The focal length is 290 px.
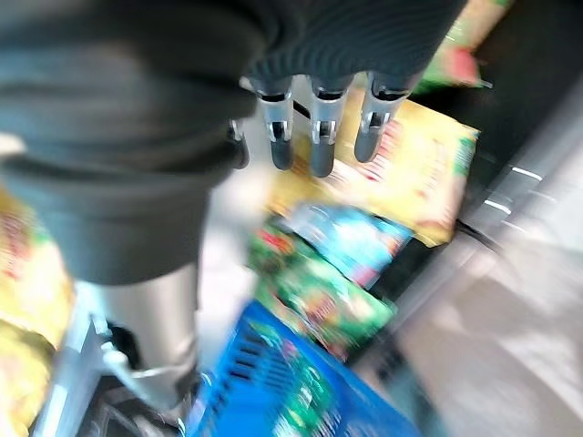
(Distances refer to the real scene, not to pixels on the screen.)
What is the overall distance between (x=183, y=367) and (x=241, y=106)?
0.073m

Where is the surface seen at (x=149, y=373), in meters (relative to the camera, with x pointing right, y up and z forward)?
(-0.036, -0.040, 0.081)

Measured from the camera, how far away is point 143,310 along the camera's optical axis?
0.071 m

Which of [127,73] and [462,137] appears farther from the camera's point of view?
[462,137]

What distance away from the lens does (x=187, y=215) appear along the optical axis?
6.4 cm

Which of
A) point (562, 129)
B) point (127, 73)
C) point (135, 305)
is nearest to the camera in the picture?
point (127, 73)

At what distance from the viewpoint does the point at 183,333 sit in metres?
0.080

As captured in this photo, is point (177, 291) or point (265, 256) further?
point (265, 256)

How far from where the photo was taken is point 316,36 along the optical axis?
0.068 metres

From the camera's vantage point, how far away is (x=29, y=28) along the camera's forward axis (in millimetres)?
40

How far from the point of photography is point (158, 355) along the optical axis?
0.258ft

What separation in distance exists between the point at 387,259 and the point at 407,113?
253 mm

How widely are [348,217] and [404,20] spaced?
1.482 ft

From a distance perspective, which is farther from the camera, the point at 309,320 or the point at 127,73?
the point at 309,320

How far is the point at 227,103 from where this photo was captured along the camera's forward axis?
58 mm

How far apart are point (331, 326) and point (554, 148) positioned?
0.474m

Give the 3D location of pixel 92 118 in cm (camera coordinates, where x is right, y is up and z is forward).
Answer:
(-3.0, 1.8, 4.6)

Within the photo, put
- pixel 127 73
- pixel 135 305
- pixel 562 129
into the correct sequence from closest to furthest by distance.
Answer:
pixel 127 73
pixel 135 305
pixel 562 129

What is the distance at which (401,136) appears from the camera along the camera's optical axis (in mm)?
445

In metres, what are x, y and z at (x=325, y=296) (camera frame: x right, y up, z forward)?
(0.092, -0.124, 0.554)

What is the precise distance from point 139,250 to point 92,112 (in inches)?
1.11

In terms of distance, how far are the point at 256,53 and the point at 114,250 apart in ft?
0.163

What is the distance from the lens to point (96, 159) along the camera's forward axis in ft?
0.162
